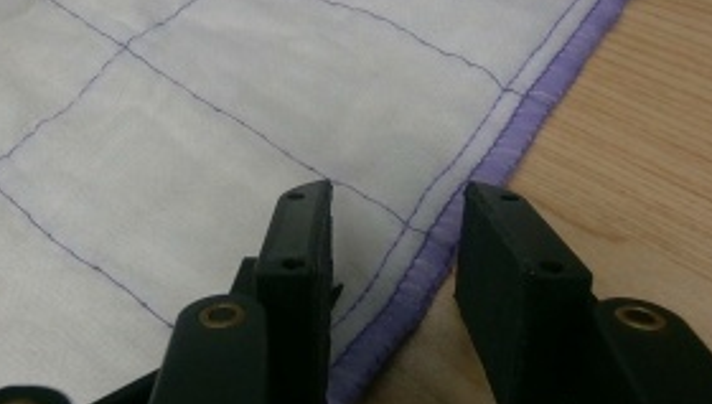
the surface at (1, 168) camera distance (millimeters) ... 126
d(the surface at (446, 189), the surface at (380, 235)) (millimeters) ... 18
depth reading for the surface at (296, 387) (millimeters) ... 74
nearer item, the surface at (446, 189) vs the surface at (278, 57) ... surface at (446, 189)
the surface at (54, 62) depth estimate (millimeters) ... 143
